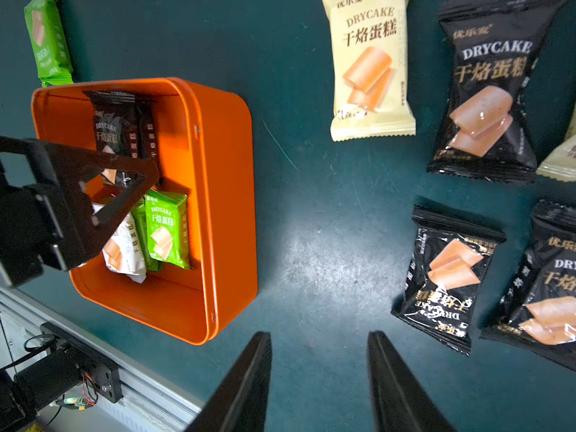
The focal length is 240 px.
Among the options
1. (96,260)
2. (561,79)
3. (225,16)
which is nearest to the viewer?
(561,79)

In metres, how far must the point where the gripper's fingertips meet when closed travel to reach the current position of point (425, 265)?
0.096

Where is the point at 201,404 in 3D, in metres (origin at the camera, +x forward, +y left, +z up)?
(0.332, 0.111, -0.230)

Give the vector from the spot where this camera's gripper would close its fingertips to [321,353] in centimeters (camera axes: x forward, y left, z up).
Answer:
(13.1, -1.9, -7.0)

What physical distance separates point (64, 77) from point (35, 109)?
0.089m

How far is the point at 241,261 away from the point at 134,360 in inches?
12.05

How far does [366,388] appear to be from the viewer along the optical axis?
0.211m

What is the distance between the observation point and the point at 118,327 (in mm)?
390

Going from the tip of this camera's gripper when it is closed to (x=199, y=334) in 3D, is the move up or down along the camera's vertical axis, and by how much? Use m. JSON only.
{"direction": "down", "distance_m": 0.044}

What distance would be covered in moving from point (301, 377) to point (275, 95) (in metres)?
0.246

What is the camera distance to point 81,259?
0.498ft

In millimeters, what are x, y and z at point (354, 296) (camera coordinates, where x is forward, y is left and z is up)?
(197, -56, -62)

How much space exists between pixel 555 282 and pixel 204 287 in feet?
0.709

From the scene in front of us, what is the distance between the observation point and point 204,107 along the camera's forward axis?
0.164m

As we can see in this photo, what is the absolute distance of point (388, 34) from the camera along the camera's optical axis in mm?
134

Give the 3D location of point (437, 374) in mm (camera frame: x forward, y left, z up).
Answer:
(178, -116, -114)

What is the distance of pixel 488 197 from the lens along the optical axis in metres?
0.139

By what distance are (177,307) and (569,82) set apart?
0.325 metres

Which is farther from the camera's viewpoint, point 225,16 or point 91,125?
point 91,125

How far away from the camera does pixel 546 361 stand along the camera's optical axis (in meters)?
0.143

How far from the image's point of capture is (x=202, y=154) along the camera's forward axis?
167mm

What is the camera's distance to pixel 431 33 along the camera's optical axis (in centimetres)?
13.6

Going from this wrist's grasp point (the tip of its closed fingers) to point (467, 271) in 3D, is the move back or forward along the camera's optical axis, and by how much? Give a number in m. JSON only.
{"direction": "forward", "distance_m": 0.046}

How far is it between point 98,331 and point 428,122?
535 millimetres

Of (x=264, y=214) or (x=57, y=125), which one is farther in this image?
(x=57, y=125)

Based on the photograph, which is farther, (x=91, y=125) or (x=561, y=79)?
(x=91, y=125)

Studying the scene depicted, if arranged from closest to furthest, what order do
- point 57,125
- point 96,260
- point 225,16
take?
point 225,16 < point 57,125 < point 96,260
